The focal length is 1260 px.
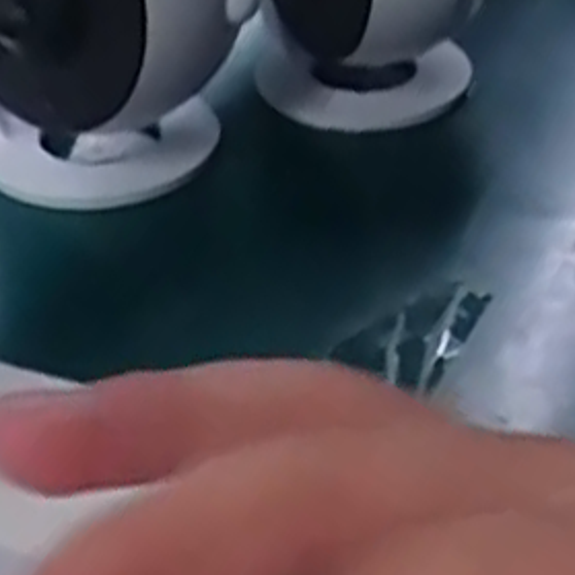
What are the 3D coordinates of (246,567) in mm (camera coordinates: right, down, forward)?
(-4, 29, 132)

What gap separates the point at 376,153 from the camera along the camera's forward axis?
50.4 centimetres

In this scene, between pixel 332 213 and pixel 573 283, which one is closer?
pixel 573 283

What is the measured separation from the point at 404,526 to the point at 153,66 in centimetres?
33.2

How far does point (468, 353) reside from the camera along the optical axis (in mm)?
396

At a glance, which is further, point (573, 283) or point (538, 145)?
point (538, 145)

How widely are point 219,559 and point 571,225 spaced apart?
32.9 cm

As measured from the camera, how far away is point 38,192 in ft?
1.55

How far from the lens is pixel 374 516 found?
13.6 cm

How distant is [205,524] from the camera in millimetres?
133

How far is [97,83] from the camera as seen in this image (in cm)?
42.7

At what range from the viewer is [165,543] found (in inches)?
5.22

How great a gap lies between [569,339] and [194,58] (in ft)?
0.54

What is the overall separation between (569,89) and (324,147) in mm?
123

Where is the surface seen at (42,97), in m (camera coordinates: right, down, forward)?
(-0.087, -0.067, 0.448)

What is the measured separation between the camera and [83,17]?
41.9 centimetres

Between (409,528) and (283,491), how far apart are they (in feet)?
0.04

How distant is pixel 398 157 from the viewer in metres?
0.51

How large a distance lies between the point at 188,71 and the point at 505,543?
1.099 feet

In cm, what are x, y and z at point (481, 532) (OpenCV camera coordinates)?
(2.1, 2.6, 13.7)
